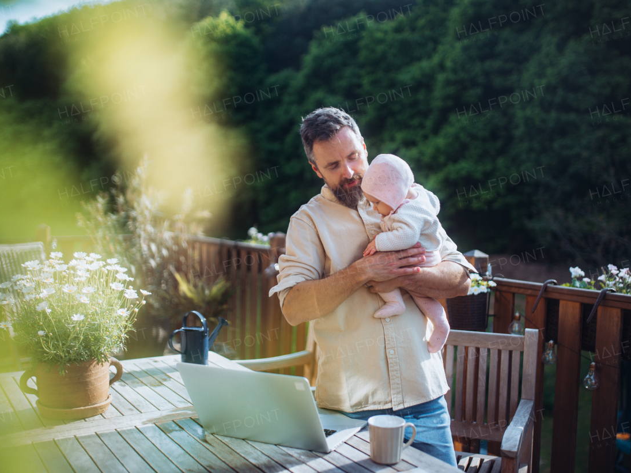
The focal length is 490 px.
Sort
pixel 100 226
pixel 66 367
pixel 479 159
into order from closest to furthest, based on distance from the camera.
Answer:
pixel 66 367, pixel 100 226, pixel 479 159

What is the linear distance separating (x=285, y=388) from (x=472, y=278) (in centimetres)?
179

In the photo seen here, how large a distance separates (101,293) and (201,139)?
1192 cm

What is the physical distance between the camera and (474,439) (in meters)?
2.40

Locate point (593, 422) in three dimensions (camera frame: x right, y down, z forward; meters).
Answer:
(1.32, 0.88, 2.33)

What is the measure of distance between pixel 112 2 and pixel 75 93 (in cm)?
303

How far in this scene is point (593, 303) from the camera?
2.31 meters

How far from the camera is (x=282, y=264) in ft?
5.22

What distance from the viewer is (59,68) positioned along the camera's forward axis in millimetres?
14442

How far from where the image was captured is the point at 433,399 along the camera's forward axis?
60.0 inches

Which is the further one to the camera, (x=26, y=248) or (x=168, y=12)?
(x=168, y=12)

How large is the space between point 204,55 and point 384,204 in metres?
13.2

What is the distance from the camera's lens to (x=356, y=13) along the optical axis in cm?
1270

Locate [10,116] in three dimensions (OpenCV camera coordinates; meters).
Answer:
(-8.29, -3.27, 13.49)

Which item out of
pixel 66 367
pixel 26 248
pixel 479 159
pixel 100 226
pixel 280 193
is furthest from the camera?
pixel 280 193

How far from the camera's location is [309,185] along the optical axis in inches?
465

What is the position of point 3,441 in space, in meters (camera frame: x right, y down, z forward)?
(-0.85, 0.56, 1.36)

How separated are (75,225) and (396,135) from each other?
377 inches

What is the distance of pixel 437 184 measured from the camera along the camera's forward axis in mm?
9612

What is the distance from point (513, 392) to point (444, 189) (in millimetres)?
7941

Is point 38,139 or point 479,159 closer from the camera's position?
point 479,159

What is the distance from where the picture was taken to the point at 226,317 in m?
5.07
